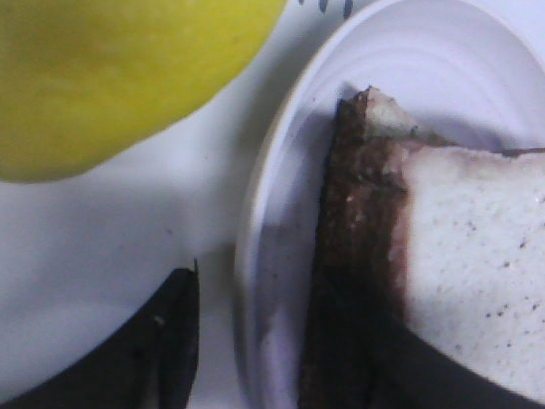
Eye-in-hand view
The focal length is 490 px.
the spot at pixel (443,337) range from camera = 12.7 cm.
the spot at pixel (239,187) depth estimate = 15.0 cm.
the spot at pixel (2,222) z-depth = 10.8 cm.
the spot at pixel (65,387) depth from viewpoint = 6.9 cm.
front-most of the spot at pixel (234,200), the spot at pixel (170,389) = The spot at pixel (170,389).
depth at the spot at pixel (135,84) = 7.9 cm.
